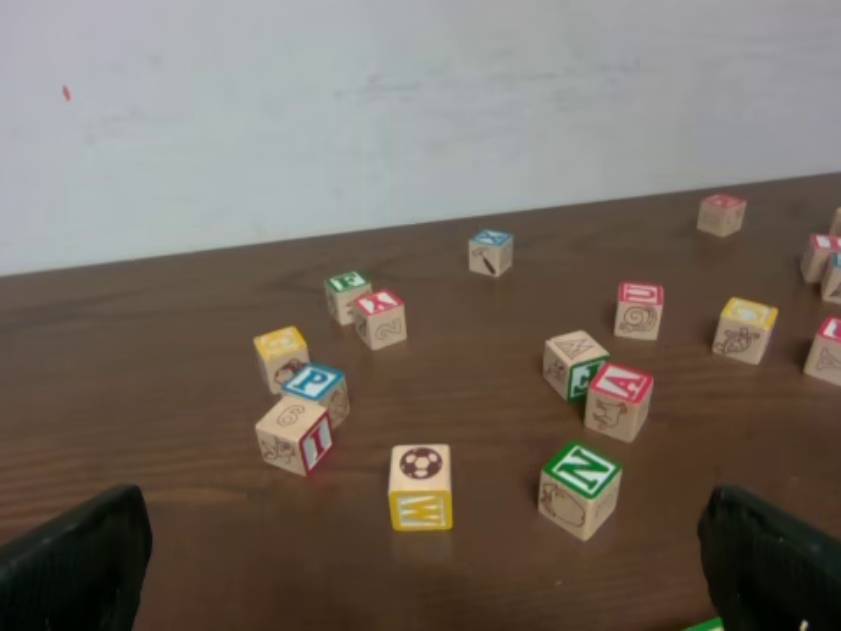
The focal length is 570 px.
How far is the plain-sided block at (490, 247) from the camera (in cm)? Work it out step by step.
Real size ≈ 3.9 cm
Opposite edges: (490, 230), (490, 274)
Size in pixels = 274 - 230 = 44 px
Depth = focal length × real size / size in pixels = 570 × 3.9 / 44 = 50.5 cm
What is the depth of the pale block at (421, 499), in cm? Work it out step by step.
Real size ≈ 4.1 cm
Opposite edges: (421, 446), (421, 530)
Size in pixels = 530 - 446 = 84 px
Depth = focal length × real size / size in pixels = 570 × 4.1 / 84 = 27.8 cm
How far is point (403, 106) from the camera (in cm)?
56.1
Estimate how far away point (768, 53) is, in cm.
59.3
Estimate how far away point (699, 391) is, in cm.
36.1
